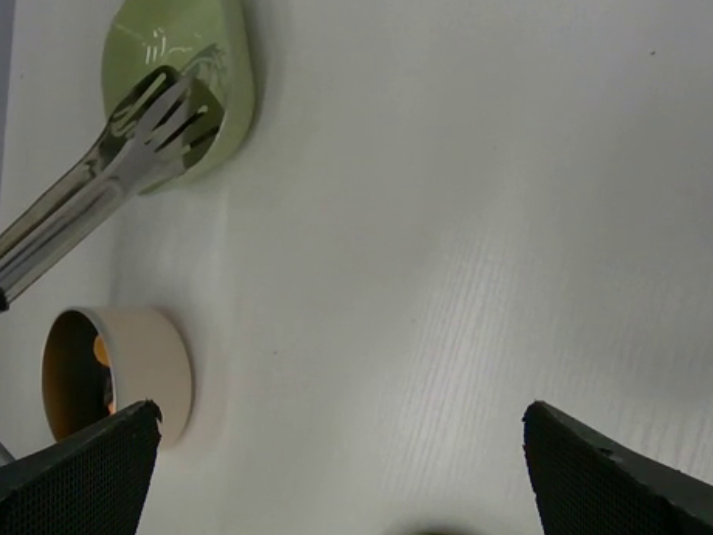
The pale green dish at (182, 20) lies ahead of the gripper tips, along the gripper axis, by 14.4 inches.
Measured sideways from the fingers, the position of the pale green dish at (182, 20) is 4.6 inches left.
